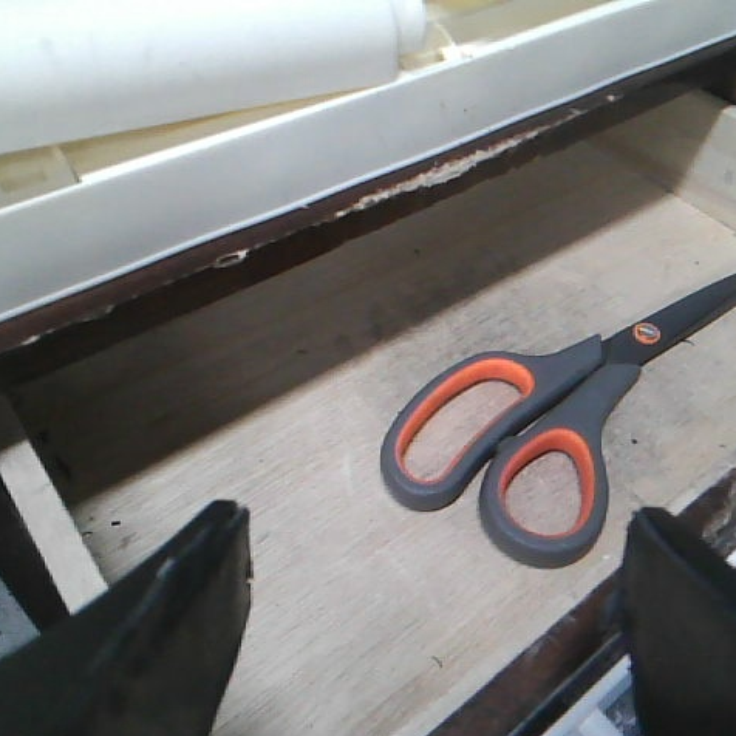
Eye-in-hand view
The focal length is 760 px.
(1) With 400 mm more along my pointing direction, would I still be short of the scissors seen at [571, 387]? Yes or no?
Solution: no
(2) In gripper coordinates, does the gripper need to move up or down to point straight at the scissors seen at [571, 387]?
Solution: It's down in the gripper's frame.
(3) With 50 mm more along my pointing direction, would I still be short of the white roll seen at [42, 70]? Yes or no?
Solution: yes
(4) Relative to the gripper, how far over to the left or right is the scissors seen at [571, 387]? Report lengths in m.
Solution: My estimate is 0.051 m to the right.
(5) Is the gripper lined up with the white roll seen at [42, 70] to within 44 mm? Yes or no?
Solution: no
